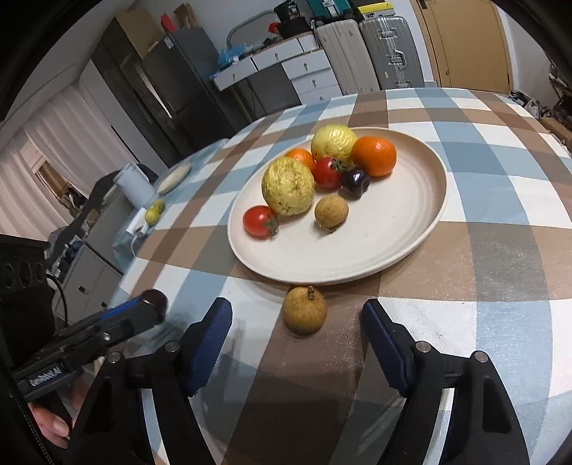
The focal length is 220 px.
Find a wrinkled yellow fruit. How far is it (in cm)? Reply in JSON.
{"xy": [286, 181], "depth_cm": 17.6}
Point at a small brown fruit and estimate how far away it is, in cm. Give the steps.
Position in the image: (304, 310)
Opposite edges: (282, 315), (325, 306)
Size in the image = √((325 - 282)² + (315 - 306)²) = 44 px
Real size ≈ 2.7 cm
Distance = focal length × real size / size in the image = 220 × 2.7 / 44 = 13.5 cm
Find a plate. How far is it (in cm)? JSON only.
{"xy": [179, 173], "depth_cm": 87.1}
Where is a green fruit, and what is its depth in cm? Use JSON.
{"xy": [152, 215], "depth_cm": 63.2}
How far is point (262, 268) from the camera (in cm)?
16.2
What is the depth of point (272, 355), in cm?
13.7
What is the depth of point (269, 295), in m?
0.170
